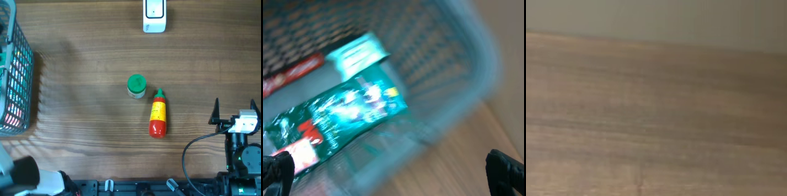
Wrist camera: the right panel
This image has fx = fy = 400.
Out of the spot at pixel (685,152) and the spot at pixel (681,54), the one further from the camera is the spot at pixel (681,54).
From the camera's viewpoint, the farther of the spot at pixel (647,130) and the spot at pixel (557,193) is the spot at pixel (647,130).
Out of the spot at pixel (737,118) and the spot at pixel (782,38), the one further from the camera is the spot at pixel (782,38).
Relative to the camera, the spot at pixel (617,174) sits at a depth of 14.9 inches.
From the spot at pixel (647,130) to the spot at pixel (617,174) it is 3.1 inches.
